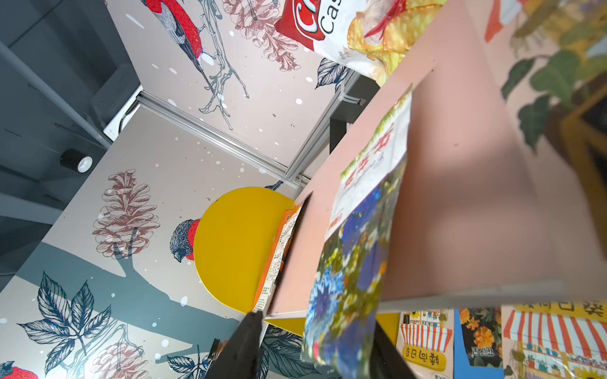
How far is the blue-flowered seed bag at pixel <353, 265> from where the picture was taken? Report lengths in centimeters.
It's roughly 9.7 cm from the lens.

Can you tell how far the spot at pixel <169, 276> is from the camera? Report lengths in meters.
Depth: 0.683 m.

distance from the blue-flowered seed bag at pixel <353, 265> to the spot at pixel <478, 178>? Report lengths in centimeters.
My estimate is 5.4 cm.

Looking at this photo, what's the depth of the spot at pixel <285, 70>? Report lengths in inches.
Looks like 19.1 in.

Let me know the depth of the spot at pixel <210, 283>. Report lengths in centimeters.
35.0 cm, roughly.

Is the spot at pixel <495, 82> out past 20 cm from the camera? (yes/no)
no

